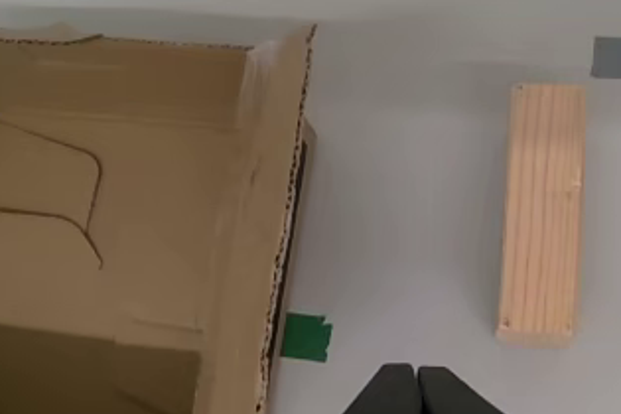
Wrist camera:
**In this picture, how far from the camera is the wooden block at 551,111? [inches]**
14.9 inches

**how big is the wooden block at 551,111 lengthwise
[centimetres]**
12.8 centimetres

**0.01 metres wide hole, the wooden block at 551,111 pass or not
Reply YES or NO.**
NO

